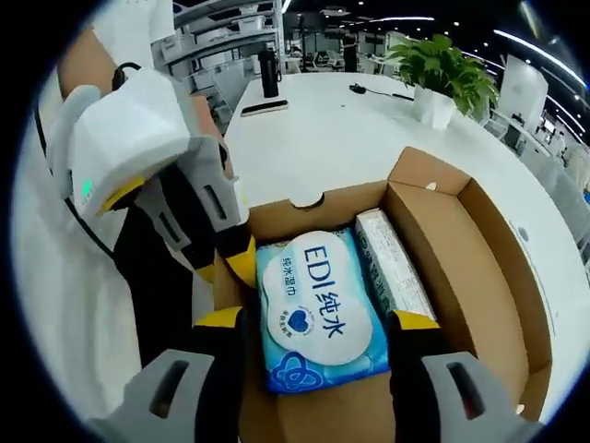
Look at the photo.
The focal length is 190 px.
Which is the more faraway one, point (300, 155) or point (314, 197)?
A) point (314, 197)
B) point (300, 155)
B
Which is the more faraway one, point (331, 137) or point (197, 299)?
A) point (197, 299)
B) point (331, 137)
B
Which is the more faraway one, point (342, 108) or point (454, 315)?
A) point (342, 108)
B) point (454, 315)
A
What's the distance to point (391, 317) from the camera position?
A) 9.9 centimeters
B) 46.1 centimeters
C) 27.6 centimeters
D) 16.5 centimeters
A
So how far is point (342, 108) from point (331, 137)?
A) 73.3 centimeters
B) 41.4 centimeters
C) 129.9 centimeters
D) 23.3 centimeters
D
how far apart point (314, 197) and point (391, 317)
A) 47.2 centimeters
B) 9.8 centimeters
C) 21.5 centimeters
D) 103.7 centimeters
C
